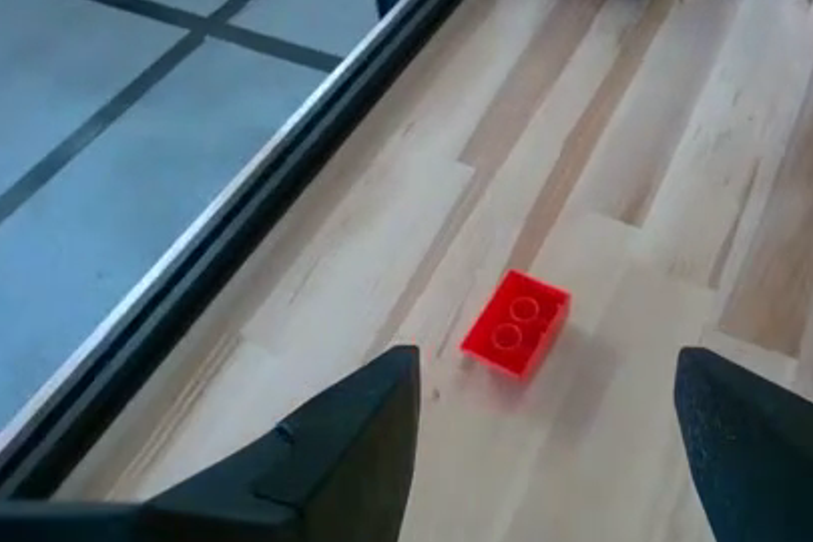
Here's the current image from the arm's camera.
Query: What would you say the width of the red block at <516, 330> is? Use metres. A rough figure will do. Just the number.
Result: 0.03
Query: How far does the camera sit from the red block at <516, 330>? Use metres. A rough figure will do. Just the number.
Result: 0.29
